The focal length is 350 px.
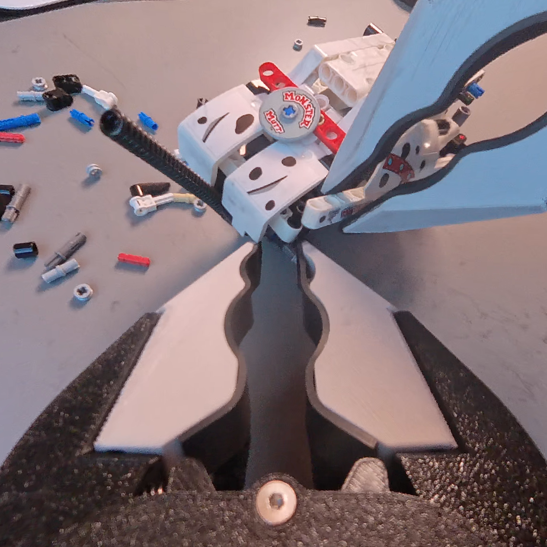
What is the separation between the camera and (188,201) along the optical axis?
205 millimetres

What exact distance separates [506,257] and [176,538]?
252 mm

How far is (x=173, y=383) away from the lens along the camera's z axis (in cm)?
7.6

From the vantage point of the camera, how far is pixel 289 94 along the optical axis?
0.137 meters

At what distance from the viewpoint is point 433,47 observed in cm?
9.3

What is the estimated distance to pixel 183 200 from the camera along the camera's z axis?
20.5cm

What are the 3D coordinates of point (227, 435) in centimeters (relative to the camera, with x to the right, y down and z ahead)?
(-0.9, 3.3, 6.9)

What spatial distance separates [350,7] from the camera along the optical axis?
33.8 cm

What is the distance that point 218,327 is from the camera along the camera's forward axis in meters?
0.091

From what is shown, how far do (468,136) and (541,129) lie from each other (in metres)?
0.226

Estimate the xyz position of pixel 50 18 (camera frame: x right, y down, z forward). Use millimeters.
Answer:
(-159, -181, 260)

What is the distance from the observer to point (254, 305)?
185 millimetres

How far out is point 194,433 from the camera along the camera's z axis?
0.065 meters

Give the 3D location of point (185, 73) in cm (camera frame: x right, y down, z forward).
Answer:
(-6.3, -14.4, 25.9)
